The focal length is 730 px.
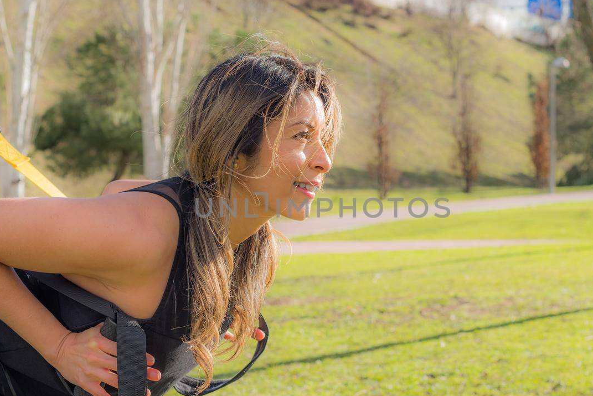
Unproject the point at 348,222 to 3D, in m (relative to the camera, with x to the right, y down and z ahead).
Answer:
(1.39, 0.67, 19.35)

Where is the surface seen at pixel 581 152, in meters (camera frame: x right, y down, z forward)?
(15.63, -2.52, 39.43)

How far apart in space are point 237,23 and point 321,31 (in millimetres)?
9983

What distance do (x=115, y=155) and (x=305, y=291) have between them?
18775mm

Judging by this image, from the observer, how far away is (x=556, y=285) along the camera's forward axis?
820cm

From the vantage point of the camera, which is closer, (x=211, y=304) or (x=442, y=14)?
(x=211, y=304)

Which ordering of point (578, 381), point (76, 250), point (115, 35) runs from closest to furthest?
point (76, 250) < point (578, 381) < point (115, 35)

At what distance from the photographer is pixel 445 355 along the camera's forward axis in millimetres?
5543

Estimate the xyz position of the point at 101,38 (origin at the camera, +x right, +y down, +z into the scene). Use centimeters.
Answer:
(-688, -562, 2591)

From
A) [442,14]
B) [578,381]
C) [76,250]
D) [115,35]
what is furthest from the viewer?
[442,14]

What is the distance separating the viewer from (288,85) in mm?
1599

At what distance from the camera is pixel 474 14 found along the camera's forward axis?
56333mm

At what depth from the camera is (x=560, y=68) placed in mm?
39668

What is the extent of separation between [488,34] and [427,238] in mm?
52986

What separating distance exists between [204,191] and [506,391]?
3.65 m

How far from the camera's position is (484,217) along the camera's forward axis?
756 inches

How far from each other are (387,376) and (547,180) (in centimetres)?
3417

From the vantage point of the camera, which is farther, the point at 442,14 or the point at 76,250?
the point at 442,14

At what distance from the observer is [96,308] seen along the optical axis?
1503 mm

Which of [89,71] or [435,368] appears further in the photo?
[89,71]

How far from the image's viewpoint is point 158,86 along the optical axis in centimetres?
1741

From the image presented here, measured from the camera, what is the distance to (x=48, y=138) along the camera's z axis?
25636 millimetres

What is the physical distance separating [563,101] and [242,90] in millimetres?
40684
